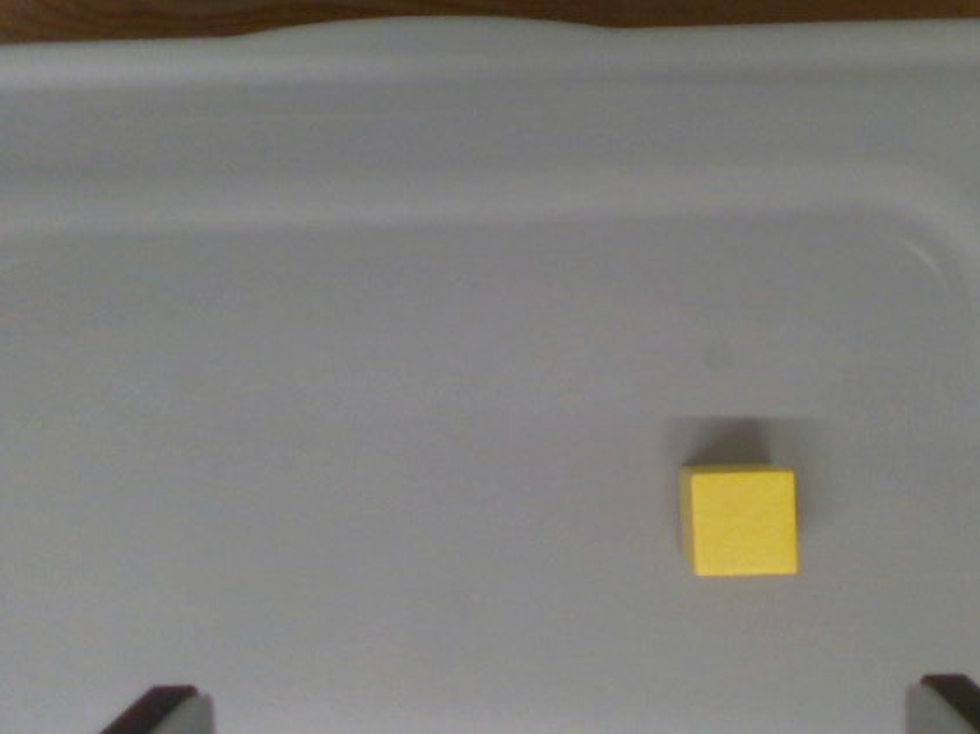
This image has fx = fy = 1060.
In image terms, the vertical direction the pale grey plastic bin at pixel (521,127) must move to reach the yellow cube at pixel (742,520) is down.
Which way the yellow cube at pixel (742,520) moves to reach the pale grey plastic bin at pixel (521,127), left or right in the image: left.
